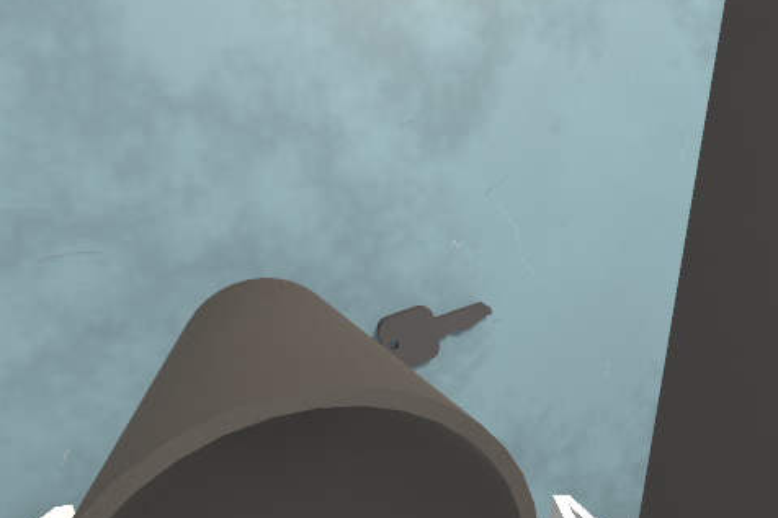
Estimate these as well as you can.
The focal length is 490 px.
Is the cup located at the right of the gripper, in this picture? Reply YES or NO.
NO
Is the key located at the right of the gripper, in this picture? Reply YES or NO.
YES
Is the surface at (x=618, y=474) located at the right of the gripper, in this picture? Reply YES or NO.
YES
In a straight line, how far is the surface at (x=316, y=507) from the fingertips? Report lengths in metres.
0.055m
Going 0.1m along the direction the fingers point: short of the cup still? Reply YES or NO.
NO
What forward advance puts the fingertips level with the key? Report lengths in metres.
0.094m
